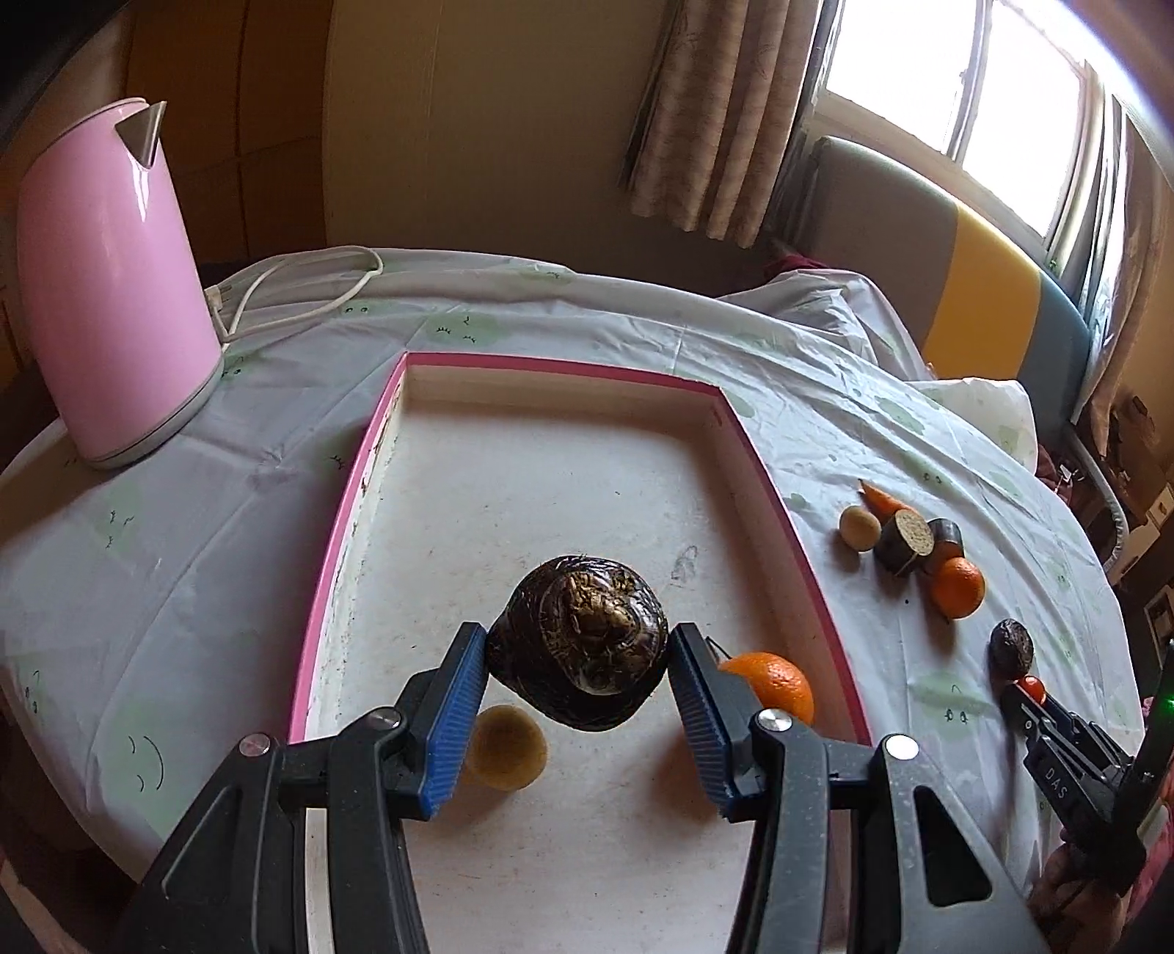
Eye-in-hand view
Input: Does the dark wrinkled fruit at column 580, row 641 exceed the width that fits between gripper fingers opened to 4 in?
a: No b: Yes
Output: a
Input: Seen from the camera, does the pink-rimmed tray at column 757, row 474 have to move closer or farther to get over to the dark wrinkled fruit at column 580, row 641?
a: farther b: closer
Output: b
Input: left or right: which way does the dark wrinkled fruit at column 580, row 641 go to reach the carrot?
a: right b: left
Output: a
